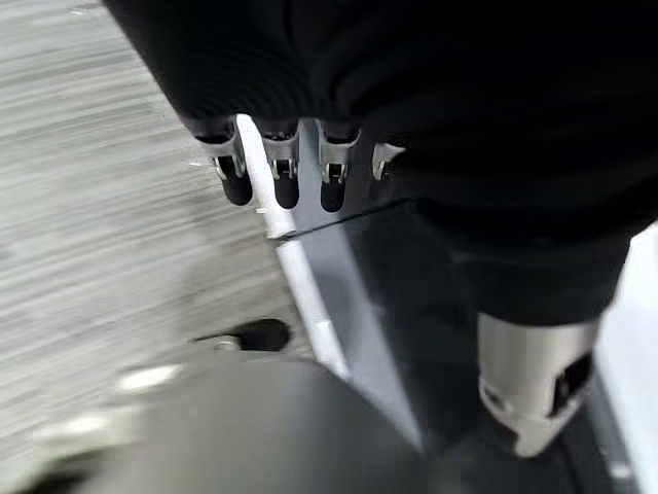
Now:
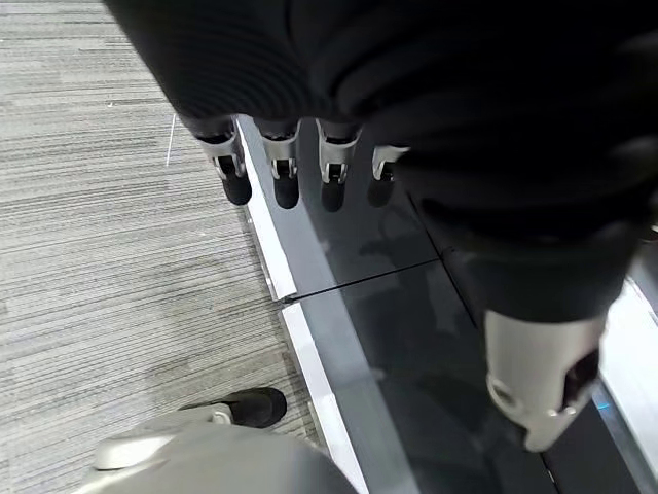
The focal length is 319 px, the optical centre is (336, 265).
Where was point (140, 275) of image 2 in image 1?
[135, 213]
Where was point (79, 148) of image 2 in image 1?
[51, 72]
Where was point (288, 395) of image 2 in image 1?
[291, 325]
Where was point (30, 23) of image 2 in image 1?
out of view
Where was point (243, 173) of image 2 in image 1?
on the gripper
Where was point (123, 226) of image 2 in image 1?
[111, 159]
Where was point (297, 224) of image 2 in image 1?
hidden
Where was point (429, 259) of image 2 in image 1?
hidden
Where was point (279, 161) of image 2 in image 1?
on the gripper
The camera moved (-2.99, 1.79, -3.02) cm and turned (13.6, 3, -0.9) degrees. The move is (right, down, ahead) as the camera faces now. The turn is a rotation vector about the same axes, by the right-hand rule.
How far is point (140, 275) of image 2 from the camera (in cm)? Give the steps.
In image 1: (135, 213)
Lens distortion: small
With the camera's turn undone = (135, 213) rotated by (-13.6, -3, 0.9) degrees = (114, 285)
Shift in x = 114 - 140 = -26 px
Pixels from centre = 114 - 336 = -222 px
Depth = (focal length * move right - pixels from centre * move ahead) / shift = (319 * (-2.99) - (-222) * (-3.02)) / (-26) = (-953.81 - 670.44) / (-26) = -1624.25 / (-26) = 62.5 cm
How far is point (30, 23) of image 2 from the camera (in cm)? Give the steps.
In image 1: out of view, so can't triangulate
Estimated depth ~ 74.7 cm
